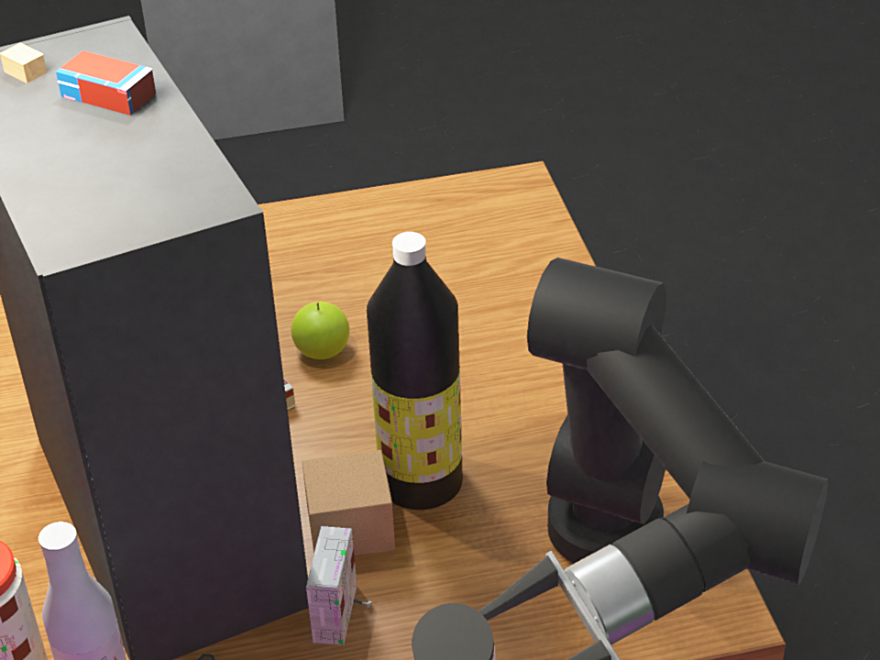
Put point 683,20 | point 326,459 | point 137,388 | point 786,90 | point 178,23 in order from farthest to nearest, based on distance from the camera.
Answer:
1. point 683,20
2. point 786,90
3. point 178,23
4. point 326,459
5. point 137,388

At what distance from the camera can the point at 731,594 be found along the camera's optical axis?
1.525 meters

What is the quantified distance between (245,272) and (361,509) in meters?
0.366

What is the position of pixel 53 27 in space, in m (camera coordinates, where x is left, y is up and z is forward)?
(0.958, 0.749, 3.910)

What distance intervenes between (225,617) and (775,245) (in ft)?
6.338

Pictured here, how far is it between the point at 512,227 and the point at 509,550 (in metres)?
0.544

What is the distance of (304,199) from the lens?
205.3 centimetres

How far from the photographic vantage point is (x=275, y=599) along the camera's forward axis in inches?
58.96

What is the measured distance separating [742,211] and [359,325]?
157.8 centimetres

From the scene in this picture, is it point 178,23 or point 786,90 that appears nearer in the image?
point 178,23

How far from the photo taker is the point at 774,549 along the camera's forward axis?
1.231 m

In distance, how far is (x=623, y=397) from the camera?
4.277 feet

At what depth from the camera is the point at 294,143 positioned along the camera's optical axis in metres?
3.480

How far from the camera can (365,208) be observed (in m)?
2.034

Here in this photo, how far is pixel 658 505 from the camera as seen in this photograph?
1.570m

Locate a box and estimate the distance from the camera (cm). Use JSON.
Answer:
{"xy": [106, 82], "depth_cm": 133.2}

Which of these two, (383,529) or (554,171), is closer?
(383,529)

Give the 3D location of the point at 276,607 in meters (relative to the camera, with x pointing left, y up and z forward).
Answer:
(0.156, -0.265, 1.505)
